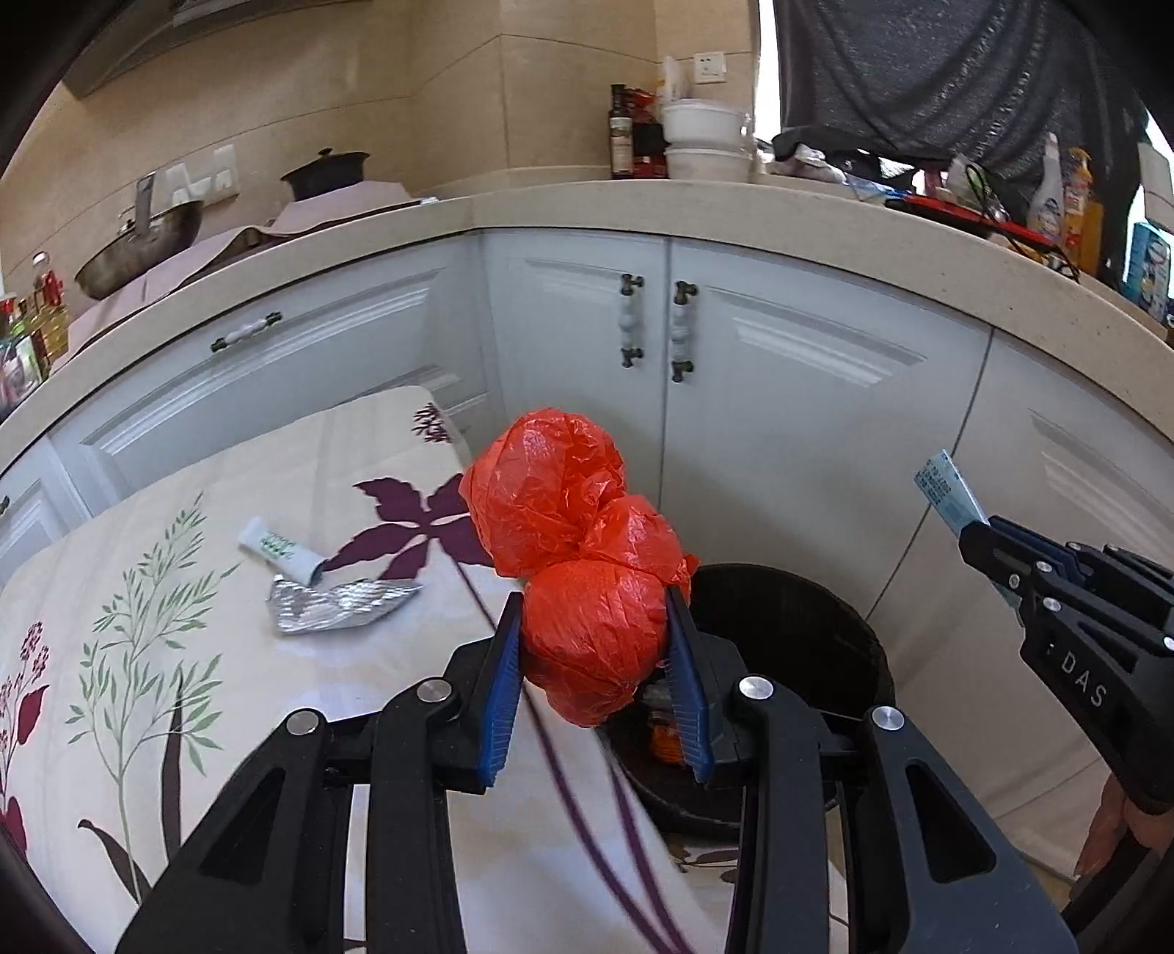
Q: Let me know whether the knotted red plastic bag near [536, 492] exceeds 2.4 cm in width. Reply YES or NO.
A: YES
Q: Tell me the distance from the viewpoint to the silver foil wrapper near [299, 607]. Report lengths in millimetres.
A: 183 mm
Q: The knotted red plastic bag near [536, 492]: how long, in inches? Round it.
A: 2 in
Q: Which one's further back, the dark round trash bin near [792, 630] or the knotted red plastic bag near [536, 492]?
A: The dark round trash bin
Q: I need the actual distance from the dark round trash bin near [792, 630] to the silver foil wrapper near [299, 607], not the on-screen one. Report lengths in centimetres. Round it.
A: 44 cm
